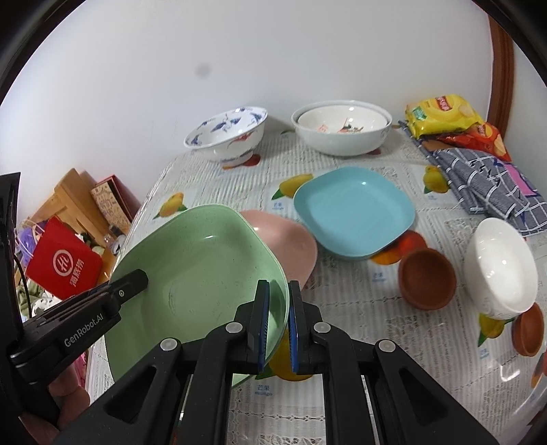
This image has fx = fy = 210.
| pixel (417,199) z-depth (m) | 0.27 |
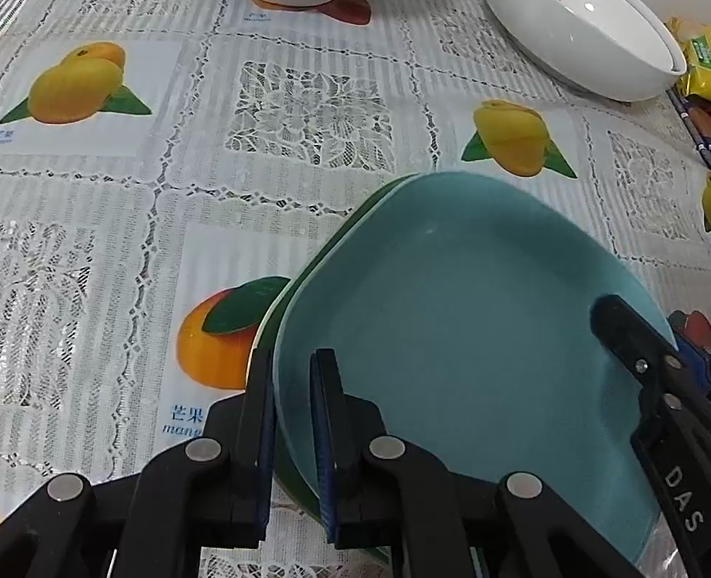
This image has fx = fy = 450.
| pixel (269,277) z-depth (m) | 0.17 |
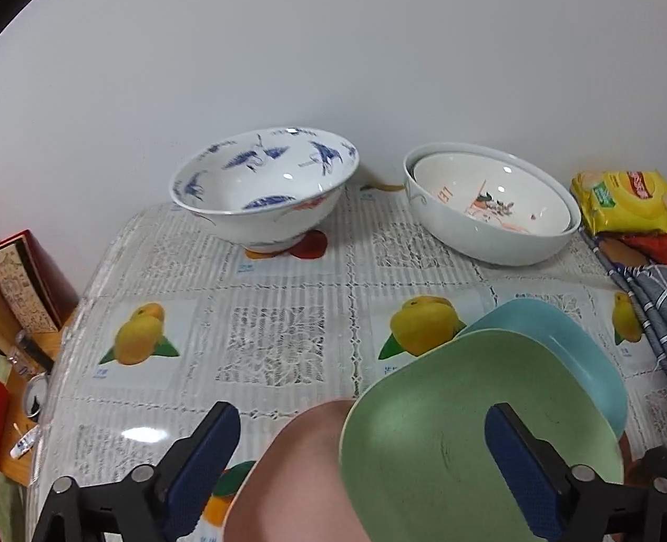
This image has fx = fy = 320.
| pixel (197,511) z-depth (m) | 0.06 |
